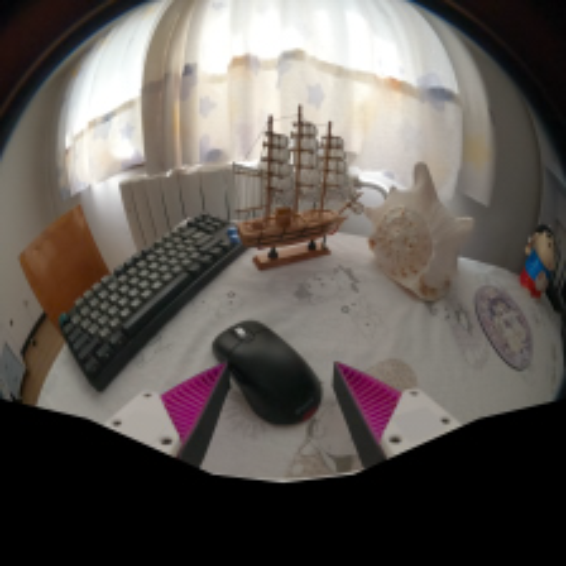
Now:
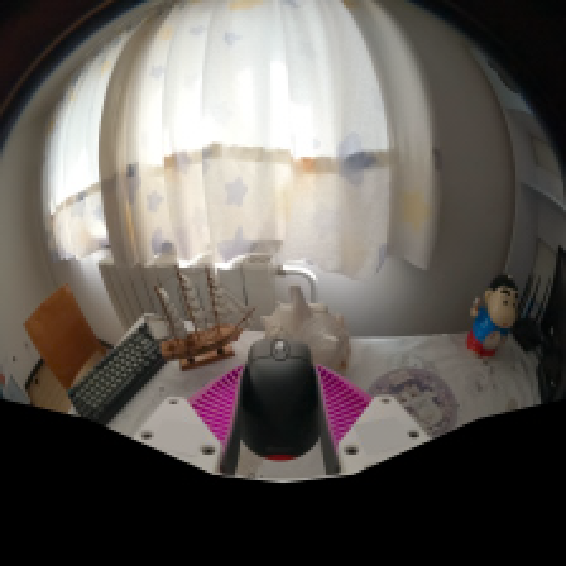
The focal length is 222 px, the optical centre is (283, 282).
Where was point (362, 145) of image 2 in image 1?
[442, 83]
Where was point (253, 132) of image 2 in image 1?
[333, 53]
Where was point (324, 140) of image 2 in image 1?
[407, 71]
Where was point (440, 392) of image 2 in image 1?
[520, 314]
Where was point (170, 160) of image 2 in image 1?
[241, 59]
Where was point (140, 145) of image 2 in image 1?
[201, 51]
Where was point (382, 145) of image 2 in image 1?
[455, 89]
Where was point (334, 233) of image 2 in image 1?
[417, 149]
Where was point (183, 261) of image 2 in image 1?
[243, 161]
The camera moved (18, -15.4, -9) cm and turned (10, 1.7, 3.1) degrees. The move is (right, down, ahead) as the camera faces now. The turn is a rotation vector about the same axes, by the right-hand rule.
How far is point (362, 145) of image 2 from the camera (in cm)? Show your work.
In image 1: (442, 83)
Lens distortion: too large to triangulate
Depth by eye ≈ 40.6 cm
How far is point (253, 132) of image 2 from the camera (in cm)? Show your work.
In image 1: (333, 53)
Lens distortion: too large to triangulate
Depth by eye ≈ 52.2 cm
